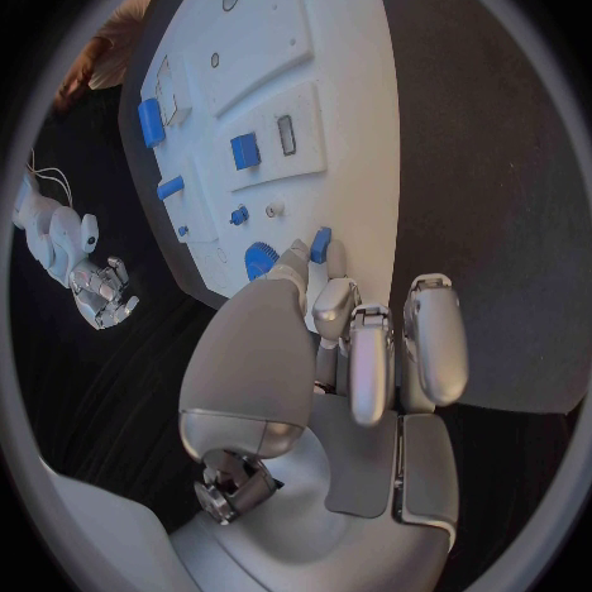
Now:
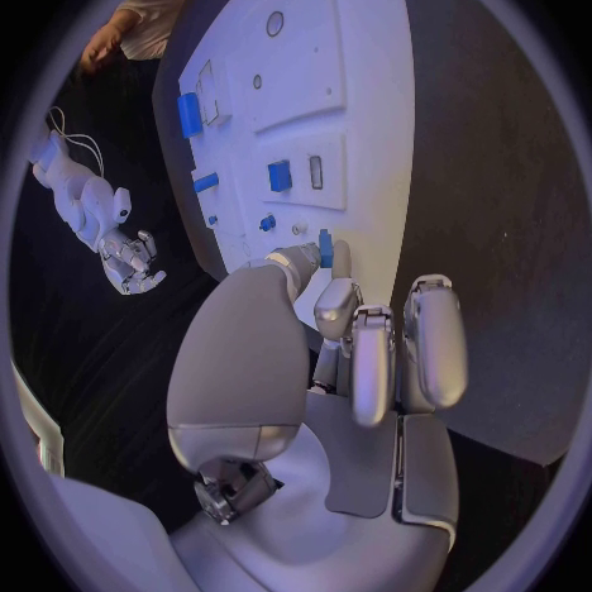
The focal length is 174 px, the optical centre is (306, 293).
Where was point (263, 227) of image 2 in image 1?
[234, 220]
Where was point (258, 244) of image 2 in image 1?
[233, 245]
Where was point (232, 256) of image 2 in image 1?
[208, 268]
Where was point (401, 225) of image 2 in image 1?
[395, 173]
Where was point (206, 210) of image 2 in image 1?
[175, 221]
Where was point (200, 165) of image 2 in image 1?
[165, 173]
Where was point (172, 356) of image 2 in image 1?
[164, 389]
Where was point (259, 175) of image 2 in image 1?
[225, 161]
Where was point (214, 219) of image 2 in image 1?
[184, 229]
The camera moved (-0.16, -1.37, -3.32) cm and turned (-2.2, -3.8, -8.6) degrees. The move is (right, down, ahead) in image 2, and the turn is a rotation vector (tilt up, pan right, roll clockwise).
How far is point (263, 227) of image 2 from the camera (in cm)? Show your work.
In image 1: (234, 220)
Lens distortion: too large to triangulate
Depth ≈ 20.8 cm
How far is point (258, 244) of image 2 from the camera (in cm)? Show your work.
In image 1: (233, 245)
Lens distortion: too large to triangulate
Depth ≈ 25.9 cm
